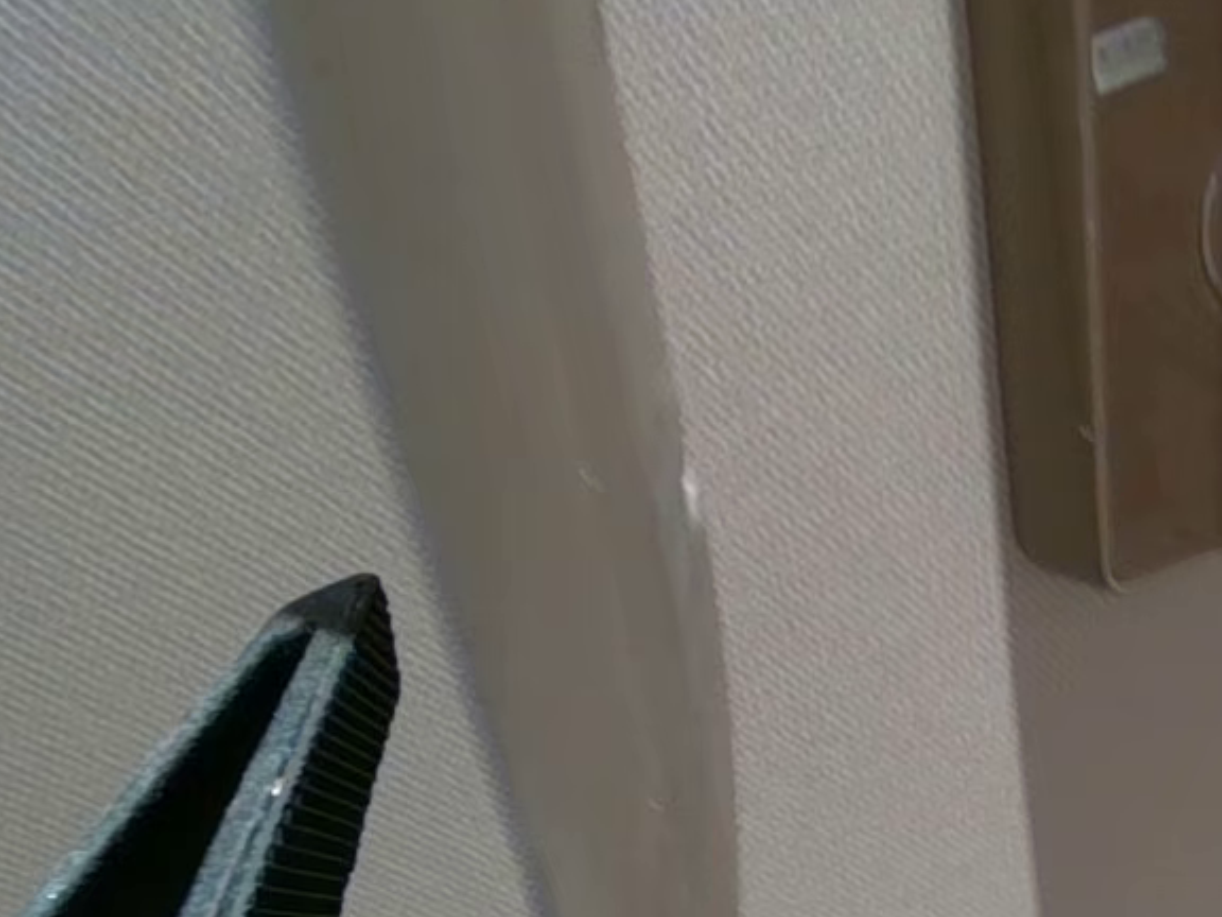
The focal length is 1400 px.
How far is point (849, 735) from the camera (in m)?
0.233
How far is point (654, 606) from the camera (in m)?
0.203
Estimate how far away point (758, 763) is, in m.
0.231
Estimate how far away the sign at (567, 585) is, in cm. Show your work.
Physical size ≈ 3.8 cm
Edges: (446, 614), (706, 553)
Size in the image = √((706 - 446)² + (614 - 553)²) = 267 px
Distance = focal length · physical size / size in the image = 1400 · 3.8 / 267 = 19.9 cm
